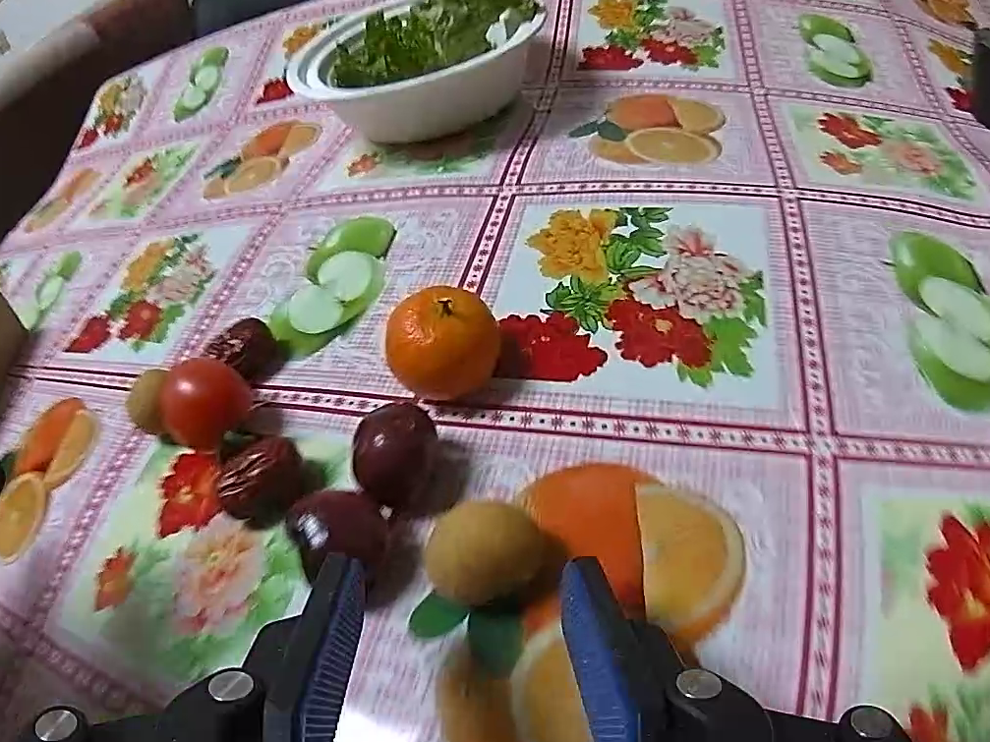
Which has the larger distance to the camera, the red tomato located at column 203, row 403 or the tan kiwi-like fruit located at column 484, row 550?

My answer is the red tomato.

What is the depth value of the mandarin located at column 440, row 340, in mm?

175 mm, roughly.

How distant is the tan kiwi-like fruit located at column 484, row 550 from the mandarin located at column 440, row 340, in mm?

65 mm

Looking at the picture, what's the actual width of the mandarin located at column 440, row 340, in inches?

My estimate is 1.4 in.

